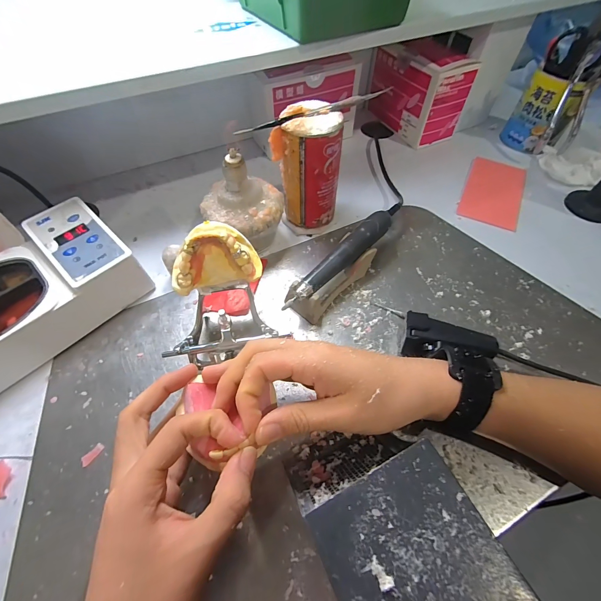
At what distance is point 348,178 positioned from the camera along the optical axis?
1.492 ft

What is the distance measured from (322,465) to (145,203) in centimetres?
41.0

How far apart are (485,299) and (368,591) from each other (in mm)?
290

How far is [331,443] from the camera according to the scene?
0.24 metres

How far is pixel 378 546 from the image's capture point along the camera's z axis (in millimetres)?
145

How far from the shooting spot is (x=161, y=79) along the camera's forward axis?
0.28 metres

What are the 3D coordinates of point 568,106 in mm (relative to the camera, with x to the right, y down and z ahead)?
(386, -280, 426)

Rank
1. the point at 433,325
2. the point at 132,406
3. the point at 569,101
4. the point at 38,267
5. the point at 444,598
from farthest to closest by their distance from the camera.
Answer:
the point at 569,101 > the point at 38,267 > the point at 433,325 > the point at 132,406 > the point at 444,598

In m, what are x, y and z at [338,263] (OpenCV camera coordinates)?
(0.039, -0.038, 0.306)

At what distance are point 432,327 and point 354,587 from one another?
0.19 metres

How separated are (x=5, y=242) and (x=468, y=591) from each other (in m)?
0.47

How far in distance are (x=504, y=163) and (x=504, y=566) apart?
0.52 meters

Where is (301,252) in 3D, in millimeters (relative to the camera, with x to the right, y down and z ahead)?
(1, -59, 367)

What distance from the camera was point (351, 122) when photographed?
1.624 feet

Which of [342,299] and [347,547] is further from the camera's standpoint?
[342,299]

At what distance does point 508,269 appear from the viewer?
0.35 metres

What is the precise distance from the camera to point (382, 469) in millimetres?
163

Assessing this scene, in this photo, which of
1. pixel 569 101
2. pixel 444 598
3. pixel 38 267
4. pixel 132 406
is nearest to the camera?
pixel 444 598

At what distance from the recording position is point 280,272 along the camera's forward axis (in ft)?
1.15

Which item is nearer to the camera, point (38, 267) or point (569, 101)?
point (38, 267)

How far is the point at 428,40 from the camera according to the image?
0.47 metres

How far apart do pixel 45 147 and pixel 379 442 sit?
0.55 metres

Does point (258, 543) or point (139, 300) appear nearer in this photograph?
point (258, 543)
